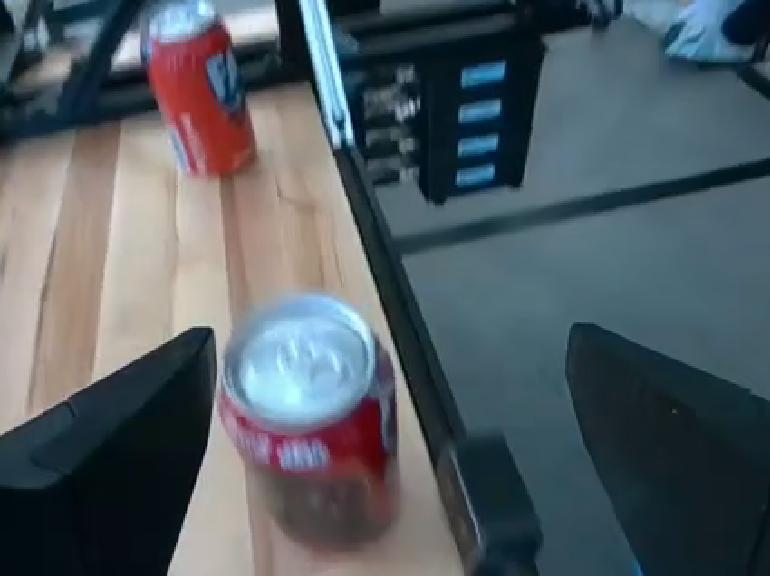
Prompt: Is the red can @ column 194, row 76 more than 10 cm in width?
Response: no

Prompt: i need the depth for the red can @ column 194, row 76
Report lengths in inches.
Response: 16.3 in

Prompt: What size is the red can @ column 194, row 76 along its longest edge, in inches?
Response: 5.1 in

